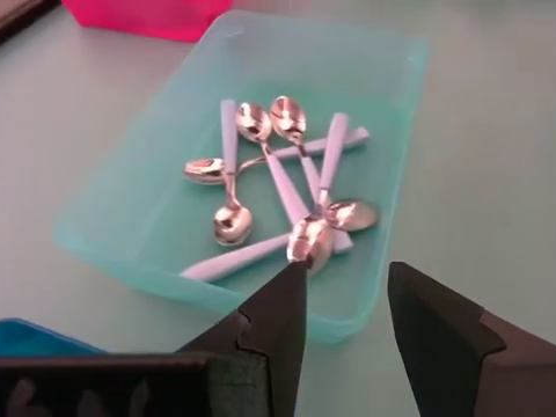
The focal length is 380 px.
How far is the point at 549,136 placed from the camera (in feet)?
1.024

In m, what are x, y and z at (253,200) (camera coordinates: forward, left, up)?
(0.299, 0.019, 0.006)

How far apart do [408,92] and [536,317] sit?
217 mm

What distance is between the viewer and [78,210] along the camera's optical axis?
268 millimetres

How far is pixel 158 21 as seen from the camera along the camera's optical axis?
428 millimetres

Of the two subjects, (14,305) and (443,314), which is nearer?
(443,314)

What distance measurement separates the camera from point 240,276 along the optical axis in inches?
10.35

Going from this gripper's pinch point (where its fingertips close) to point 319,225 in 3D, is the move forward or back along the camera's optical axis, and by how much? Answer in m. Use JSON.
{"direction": "forward", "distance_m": 0.157}

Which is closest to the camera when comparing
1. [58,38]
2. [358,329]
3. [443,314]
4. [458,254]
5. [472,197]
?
[443,314]

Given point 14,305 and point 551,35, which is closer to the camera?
point 14,305

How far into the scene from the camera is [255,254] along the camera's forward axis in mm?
262

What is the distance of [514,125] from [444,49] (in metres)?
0.127

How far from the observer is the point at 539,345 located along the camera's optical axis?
5.7 centimetres

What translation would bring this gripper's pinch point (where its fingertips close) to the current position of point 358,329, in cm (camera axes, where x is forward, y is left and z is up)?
(12.4, -3.0, -5.6)

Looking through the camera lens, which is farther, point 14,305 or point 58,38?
point 58,38

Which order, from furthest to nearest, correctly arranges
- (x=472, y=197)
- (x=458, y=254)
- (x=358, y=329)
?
(x=472, y=197)
(x=458, y=254)
(x=358, y=329)

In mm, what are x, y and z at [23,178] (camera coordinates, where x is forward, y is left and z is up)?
(336, 213, 25)

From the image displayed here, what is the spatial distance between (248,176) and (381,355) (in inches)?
6.73

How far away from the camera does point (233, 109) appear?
35.0cm

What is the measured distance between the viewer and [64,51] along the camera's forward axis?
0.445m

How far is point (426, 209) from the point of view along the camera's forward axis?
0.921 ft

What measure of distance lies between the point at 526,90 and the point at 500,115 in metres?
0.049

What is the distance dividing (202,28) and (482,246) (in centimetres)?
36.8

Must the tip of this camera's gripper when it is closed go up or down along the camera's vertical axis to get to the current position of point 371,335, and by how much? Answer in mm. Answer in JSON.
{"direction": "down", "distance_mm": 60}

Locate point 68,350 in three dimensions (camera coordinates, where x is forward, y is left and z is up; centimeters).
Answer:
(19.5, 10.3, -7.0)

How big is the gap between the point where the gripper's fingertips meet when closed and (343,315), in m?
0.143

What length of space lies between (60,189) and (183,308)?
159 millimetres
